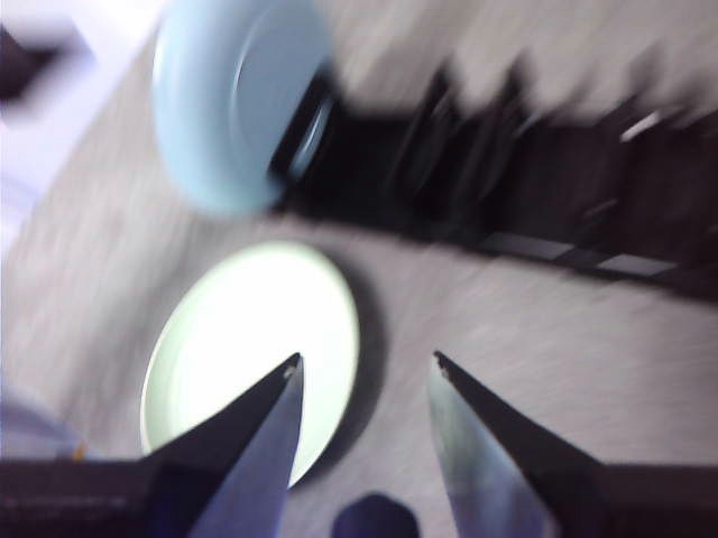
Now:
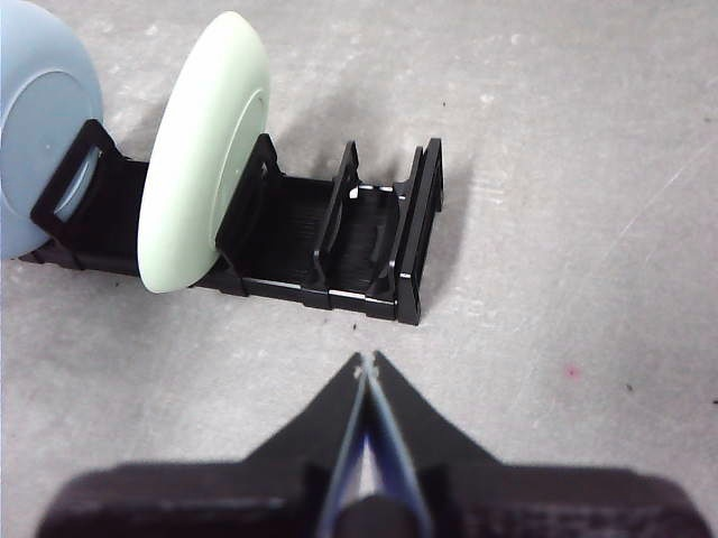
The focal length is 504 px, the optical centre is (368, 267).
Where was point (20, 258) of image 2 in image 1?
[264, 213]
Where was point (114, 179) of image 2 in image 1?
[348, 127]
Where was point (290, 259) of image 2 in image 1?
[550, 214]
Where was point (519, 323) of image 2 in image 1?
out of view
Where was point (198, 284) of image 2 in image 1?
[433, 243]
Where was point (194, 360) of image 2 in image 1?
[430, 331]
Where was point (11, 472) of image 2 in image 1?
hidden
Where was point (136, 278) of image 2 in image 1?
[368, 235]
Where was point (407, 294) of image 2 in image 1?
out of view
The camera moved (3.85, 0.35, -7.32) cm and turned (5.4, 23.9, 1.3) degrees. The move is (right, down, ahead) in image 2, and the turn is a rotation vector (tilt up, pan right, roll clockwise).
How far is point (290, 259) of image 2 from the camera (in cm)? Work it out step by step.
Match in image 1: (550, 214)
Lens distortion: small
Corrected for the turn = (550, 214) rotated by (-5.4, -23.9, -1.3) degrees = (331, 262)
Shift in x = 331 - 290 = 41 px
Pixels from centre = 331 - 368 = -37 px
Depth = (focal length * move right - pixels from centre * move ahead) / shift = (504 * 3.85 - (-37) * (-7.32)) / 41 = (1940.4 - 270.84) / 41 = 1669.56 / 41 = 40.7 cm
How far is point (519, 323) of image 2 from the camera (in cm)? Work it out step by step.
Match in image 1: out of view, so can't triangulate
Estimated depth ≈ 37.5 cm
